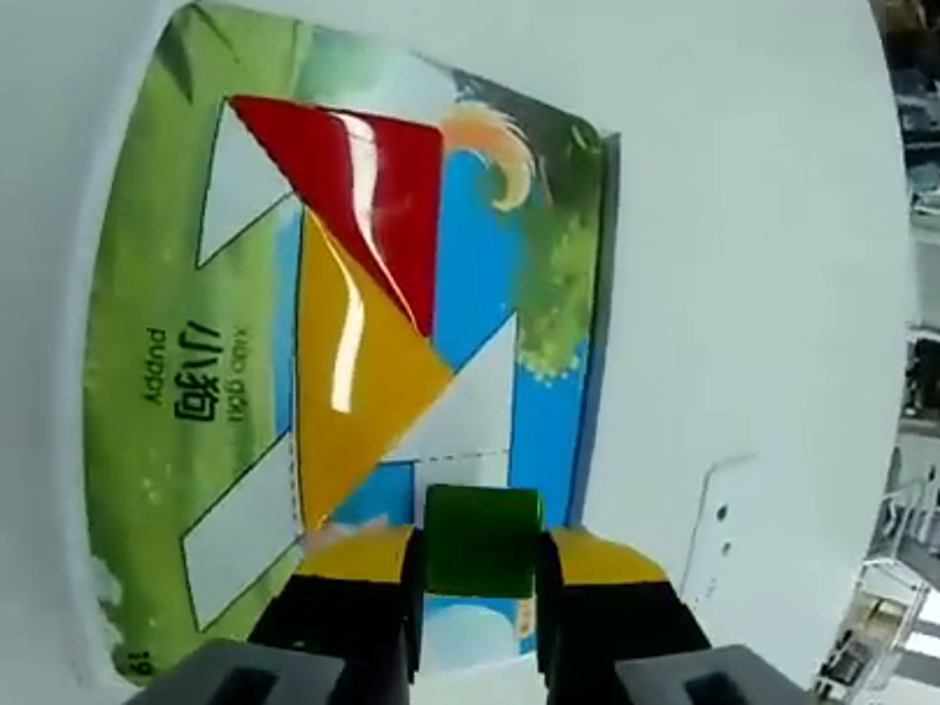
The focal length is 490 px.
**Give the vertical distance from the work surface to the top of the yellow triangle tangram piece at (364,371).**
About 0.9 inches

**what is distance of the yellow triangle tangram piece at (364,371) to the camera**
About 5.0 inches

